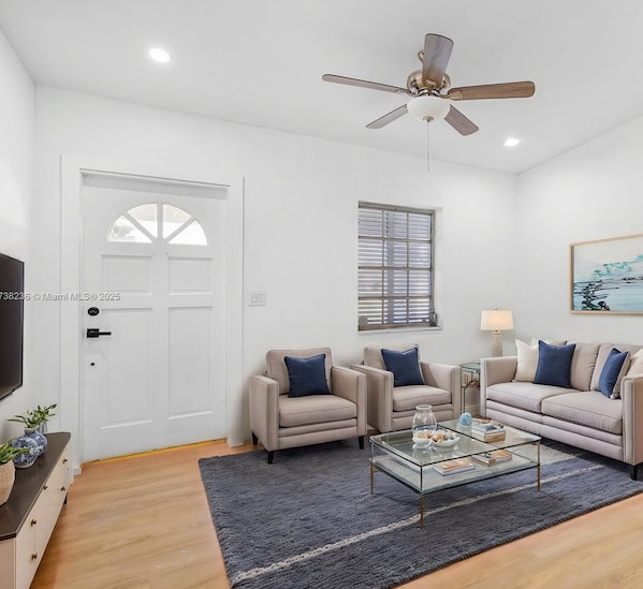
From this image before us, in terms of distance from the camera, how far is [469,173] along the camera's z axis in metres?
4.90

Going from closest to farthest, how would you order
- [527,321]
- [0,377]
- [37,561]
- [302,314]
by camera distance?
1. [37,561]
2. [0,377]
3. [302,314]
4. [527,321]

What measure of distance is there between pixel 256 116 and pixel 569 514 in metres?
3.64

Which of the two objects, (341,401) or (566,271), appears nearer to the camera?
(341,401)

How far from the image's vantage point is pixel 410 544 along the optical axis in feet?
7.01

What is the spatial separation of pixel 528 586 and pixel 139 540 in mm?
1911

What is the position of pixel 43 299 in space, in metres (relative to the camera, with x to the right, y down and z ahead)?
(-1.99, 0.04, 3.04)

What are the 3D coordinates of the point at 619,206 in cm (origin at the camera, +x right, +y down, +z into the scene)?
(289, -85, 409)

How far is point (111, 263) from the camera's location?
11.1 ft

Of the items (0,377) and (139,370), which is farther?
(139,370)

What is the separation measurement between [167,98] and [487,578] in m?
3.69

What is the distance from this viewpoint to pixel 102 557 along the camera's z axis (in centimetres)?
208

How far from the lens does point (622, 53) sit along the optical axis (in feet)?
9.89

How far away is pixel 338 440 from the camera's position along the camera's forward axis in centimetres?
355

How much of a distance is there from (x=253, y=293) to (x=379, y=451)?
1713 mm

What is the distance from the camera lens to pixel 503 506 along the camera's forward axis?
99.3 inches

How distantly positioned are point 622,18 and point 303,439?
11.6 feet

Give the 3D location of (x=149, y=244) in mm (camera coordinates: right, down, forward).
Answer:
(-1414, -415, 3492)

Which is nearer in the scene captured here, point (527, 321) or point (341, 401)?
point (341, 401)

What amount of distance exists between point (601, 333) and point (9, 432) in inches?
194

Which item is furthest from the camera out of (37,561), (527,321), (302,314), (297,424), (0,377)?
(527,321)

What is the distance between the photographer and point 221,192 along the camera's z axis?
12.3 feet

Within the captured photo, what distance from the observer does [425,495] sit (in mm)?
2490
